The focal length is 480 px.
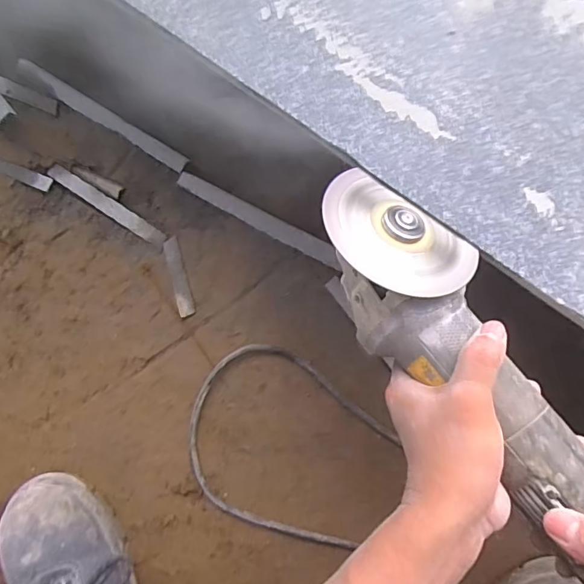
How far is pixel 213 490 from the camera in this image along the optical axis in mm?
506

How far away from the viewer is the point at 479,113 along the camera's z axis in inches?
13.11

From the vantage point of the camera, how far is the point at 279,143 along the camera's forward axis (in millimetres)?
347

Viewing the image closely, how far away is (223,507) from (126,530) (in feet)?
0.381

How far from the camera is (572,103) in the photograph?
32.9 cm

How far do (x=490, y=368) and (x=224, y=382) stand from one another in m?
0.308

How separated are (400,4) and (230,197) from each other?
275 mm

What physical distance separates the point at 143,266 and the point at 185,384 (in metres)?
0.147

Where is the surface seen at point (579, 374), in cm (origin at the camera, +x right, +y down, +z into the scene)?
(30.8, 8.9, 51.5)

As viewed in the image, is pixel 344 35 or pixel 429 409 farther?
pixel 344 35

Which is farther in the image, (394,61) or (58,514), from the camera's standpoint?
(58,514)

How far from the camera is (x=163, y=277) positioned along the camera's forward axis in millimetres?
553

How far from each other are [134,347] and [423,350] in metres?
0.349

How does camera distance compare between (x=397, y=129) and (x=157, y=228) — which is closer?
(x=397, y=129)

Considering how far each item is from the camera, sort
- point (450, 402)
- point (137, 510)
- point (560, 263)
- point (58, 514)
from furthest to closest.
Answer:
point (137, 510), point (58, 514), point (560, 263), point (450, 402)

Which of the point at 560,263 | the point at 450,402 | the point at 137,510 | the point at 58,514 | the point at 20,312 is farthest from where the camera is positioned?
the point at 20,312

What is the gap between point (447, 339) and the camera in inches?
12.01

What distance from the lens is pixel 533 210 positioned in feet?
1.057

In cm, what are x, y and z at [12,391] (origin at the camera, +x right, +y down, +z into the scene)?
(-32.4, 11.6, 55.8)

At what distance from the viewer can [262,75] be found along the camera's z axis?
350 mm

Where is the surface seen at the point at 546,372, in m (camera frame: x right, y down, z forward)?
(0.277, 0.087, 0.523)

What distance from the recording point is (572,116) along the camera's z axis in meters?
0.328

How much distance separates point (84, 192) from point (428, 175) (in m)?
0.432
